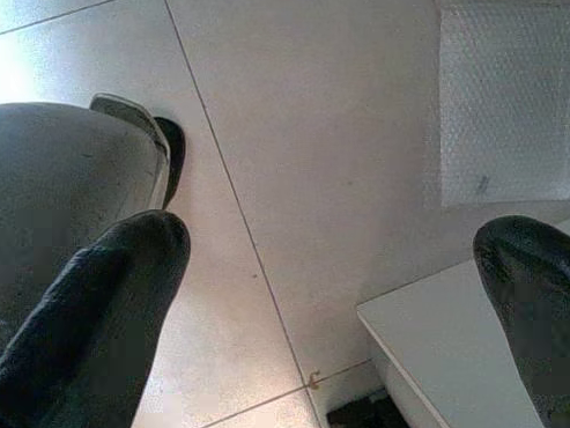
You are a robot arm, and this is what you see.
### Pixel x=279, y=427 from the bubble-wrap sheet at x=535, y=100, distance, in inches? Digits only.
22.9

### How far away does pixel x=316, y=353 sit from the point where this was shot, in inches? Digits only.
26.8

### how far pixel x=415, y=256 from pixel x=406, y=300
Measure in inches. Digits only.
2.4

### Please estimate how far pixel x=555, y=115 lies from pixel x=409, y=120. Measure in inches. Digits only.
7.8

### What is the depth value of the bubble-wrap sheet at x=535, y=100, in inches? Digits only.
23.6

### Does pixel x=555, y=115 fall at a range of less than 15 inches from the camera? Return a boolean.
false

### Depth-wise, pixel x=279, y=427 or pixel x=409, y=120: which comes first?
pixel x=409, y=120

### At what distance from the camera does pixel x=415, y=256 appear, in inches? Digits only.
25.5

